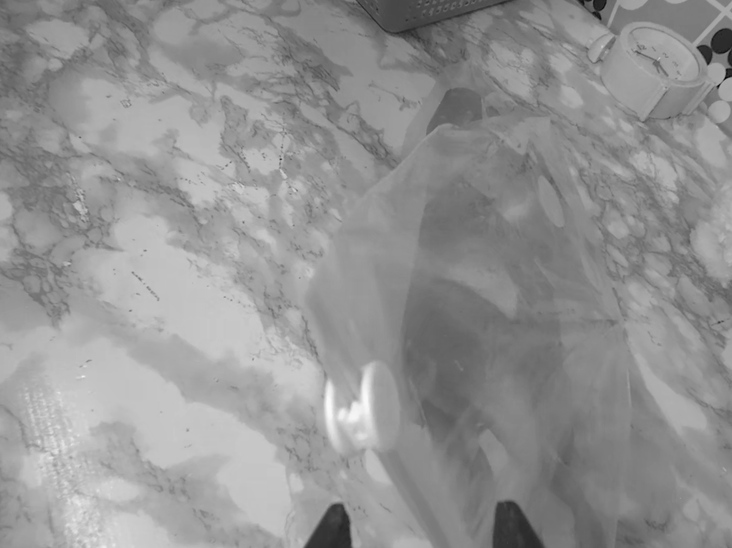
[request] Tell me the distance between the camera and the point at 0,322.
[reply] 27.2 centimetres
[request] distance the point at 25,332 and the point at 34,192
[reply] 9.8 centimetres
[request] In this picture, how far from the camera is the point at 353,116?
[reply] 39.0 centimetres
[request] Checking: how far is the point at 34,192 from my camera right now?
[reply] 31.5 centimetres
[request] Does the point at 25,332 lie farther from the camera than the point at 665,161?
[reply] No
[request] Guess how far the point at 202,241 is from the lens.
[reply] 31.2 centimetres
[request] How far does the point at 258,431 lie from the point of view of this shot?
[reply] 25.6 centimetres
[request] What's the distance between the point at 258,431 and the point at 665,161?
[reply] 45.3 centimetres
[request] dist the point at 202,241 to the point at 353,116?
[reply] 17.2 centimetres
